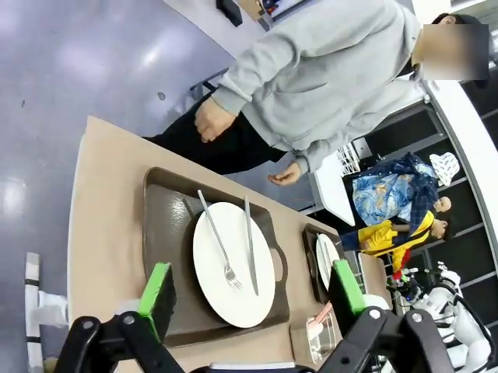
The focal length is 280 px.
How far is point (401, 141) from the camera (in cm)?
405.6
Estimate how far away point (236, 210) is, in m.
0.607
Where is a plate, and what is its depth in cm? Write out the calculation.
Position in the image: (239, 307)
Endpoints: (218, 202), (249, 327)
Apparent size = √((249 - 218)² + (327 - 202)²) = 129 px
Real size ≈ 25.6 cm
Depth = focal length · real size / apparent size = 280 · 25.6 / 129 = 55.6 cm
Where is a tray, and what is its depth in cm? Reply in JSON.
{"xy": [173, 210], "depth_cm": 48.7}
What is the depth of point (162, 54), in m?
2.092
